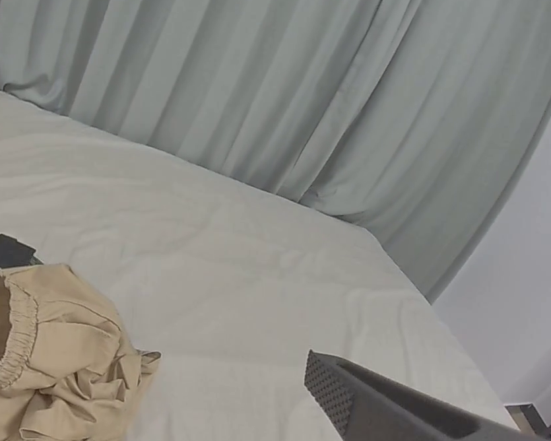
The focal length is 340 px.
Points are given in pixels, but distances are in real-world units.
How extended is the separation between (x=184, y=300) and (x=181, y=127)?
87.2 centimetres

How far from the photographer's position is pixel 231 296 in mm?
739

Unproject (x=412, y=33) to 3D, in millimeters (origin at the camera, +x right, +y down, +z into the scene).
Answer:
(642, -765, 1406)

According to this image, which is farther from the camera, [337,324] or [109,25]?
[109,25]

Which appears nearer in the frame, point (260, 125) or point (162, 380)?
point (162, 380)

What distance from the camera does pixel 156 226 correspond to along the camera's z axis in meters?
0.801

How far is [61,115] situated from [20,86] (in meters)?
0.199

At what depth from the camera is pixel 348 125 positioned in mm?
1494

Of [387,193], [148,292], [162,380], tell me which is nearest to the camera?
[162,380]

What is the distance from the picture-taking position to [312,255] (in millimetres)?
1193

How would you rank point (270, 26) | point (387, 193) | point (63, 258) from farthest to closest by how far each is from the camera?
point (387, 193)
point (270, 26)
point (63, 258)

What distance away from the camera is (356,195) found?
1.720m

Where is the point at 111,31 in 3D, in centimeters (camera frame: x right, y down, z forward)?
(-54.3, -68.8, 101.4)

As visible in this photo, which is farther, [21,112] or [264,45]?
[264,45]

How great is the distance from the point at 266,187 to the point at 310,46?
63.4cm

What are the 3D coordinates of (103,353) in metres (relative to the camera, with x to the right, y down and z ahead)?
(-0.186, 0.159, 0.347)

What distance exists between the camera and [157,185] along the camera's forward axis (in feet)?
3.289

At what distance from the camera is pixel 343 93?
4.673 ft

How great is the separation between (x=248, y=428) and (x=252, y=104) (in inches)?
45.18

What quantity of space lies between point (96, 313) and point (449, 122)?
70.80 inches

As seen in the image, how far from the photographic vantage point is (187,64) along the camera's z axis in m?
1.207

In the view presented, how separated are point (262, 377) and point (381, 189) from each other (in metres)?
1.337

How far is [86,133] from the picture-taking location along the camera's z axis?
1049mm
